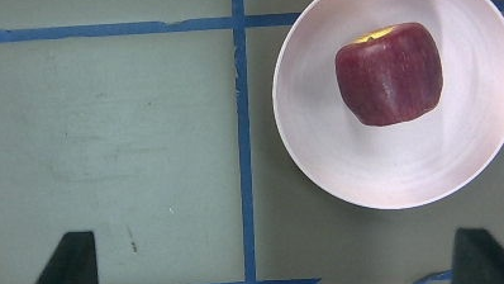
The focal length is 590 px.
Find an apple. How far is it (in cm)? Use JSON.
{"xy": [388, 70], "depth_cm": 41.1}
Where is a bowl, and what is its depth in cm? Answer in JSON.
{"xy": [404, 165], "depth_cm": 50.5}
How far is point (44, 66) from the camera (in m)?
0.491
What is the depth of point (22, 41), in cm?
48.7
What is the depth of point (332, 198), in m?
0.517
